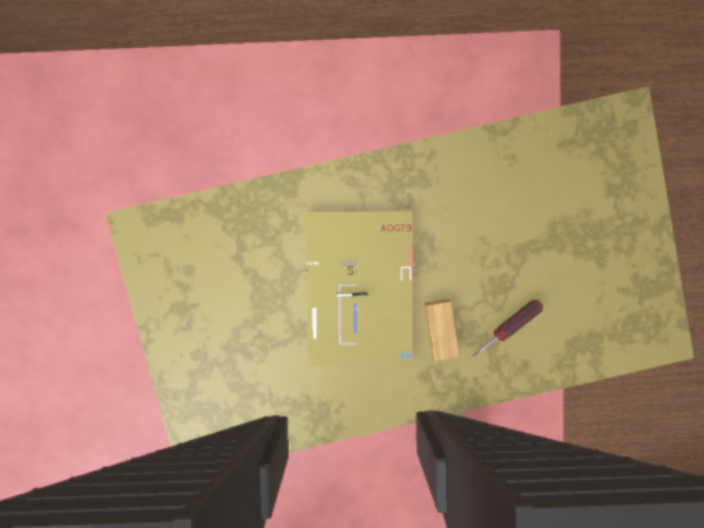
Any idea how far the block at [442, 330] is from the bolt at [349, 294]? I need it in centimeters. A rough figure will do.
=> 12
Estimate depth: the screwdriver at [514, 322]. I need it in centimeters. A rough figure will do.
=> 39
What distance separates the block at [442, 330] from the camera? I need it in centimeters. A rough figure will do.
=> 39
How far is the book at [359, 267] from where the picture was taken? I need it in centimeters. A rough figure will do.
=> 38
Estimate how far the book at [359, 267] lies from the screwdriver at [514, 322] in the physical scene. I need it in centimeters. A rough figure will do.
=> 19
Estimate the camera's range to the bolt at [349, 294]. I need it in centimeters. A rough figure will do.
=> 38
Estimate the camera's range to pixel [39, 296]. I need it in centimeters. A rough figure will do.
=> 39
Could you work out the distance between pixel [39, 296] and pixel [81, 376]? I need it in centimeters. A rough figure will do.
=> 11
